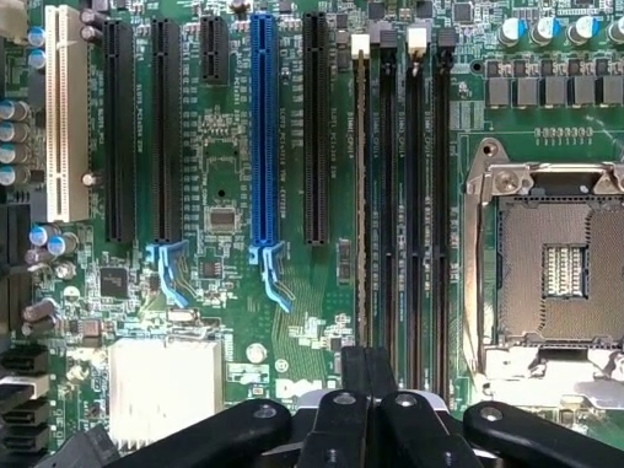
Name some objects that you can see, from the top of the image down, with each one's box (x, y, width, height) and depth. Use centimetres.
- white PCI slot: [45, 5, 43, 217], 18.9 cm
- black PCIe slot: [302, 12, 28, 234], 18.7 cm
- cylindrical capacitor: [566, 16, 33, 29], 17.7 cm
- black PCIe slot: [150, 18, 33, 225], 19.3 cm
- cylindrical capacitor: [497, 18, 30, 29], 18.0 cm
- black PCIe slot: [103, 20, 33, 224], 19.2 cm
- cylindrical capacitor: [22, 298, 35, 25], 20.2 cm

